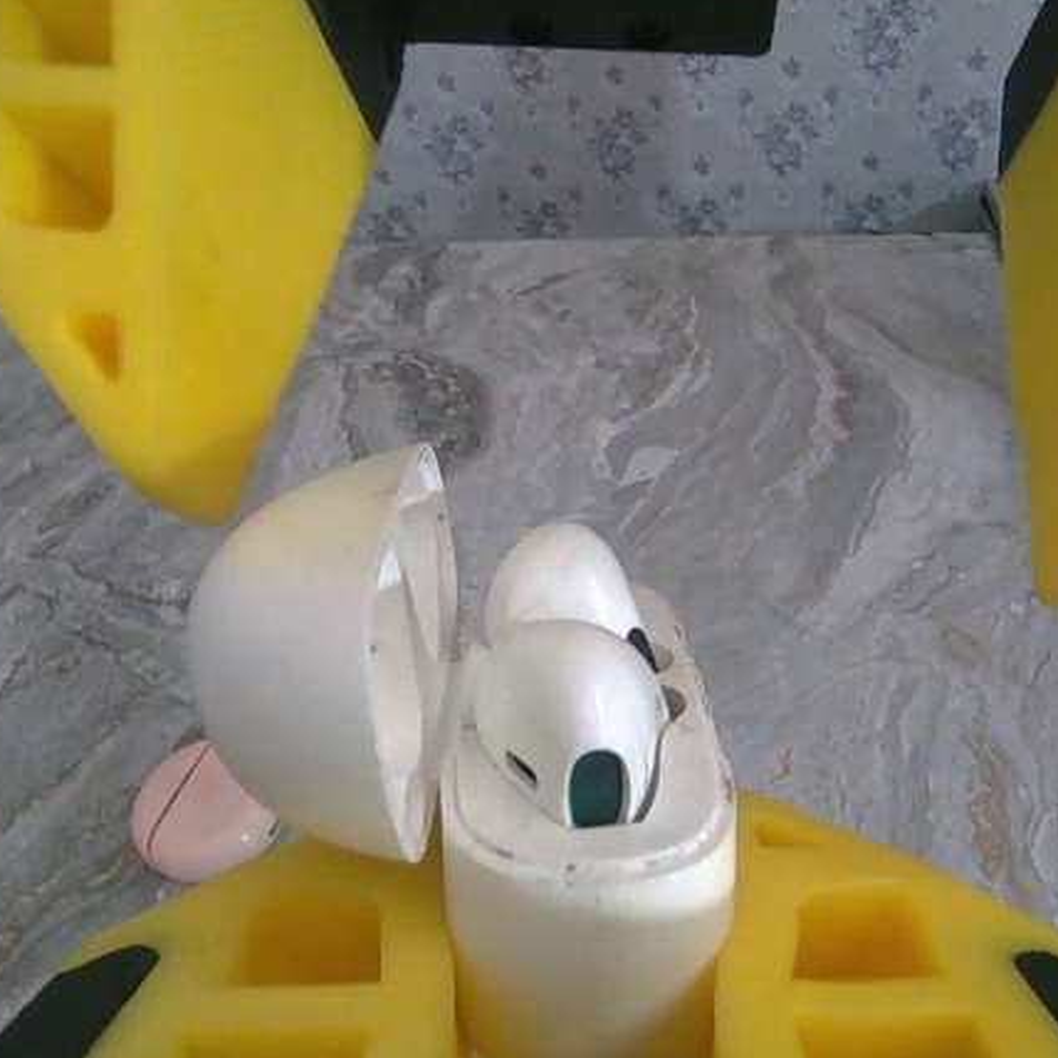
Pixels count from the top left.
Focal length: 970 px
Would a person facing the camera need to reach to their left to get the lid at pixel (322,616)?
no
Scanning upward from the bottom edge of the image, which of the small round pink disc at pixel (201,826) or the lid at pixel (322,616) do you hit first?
the small round pink disc
